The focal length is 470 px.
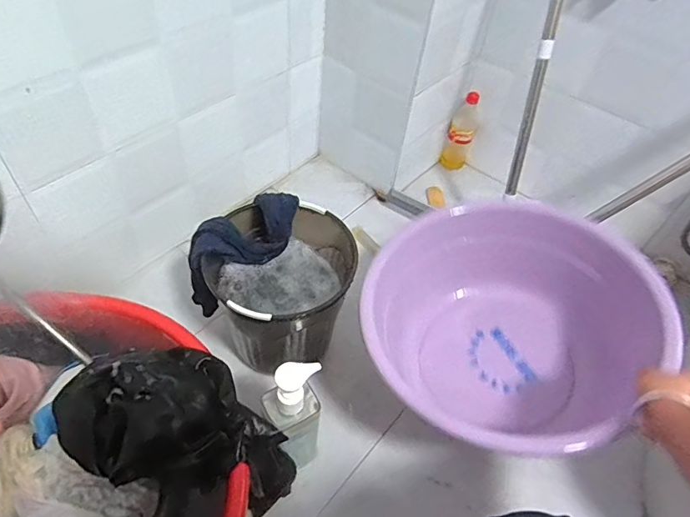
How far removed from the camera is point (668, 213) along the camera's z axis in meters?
1.066

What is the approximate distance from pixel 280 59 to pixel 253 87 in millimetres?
89

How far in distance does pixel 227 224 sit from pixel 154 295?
1.012 feet

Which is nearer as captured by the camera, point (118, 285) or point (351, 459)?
point (351, 459)

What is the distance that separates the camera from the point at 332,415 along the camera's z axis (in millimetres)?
857

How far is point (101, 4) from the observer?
0.670 m

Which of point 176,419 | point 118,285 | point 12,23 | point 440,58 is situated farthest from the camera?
point 440,58

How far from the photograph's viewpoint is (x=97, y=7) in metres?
0.668

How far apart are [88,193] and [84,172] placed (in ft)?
0.132

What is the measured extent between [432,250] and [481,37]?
59.1 centimetres

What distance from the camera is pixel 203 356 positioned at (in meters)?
0.673

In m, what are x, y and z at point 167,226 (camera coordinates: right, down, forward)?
(-0.379, -0.068, 0.995)

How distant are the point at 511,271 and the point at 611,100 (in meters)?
0.507

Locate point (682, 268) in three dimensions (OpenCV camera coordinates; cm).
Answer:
(76.8, 2.4, 110.7)

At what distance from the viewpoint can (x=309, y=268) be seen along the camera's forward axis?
874 millimetres

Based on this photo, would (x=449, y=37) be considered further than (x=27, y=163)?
Yes

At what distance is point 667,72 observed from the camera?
959mm

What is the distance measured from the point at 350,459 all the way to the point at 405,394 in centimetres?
27.6

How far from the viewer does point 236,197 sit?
3.728 ft

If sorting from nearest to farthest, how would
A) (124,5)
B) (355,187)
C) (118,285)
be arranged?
(124,5), (118,285), (355,187)

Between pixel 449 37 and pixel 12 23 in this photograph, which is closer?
pixel 12 23

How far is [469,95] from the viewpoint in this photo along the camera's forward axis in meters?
1.213

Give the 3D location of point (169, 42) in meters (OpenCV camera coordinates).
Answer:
(-0.296, -0.363, 0.787)
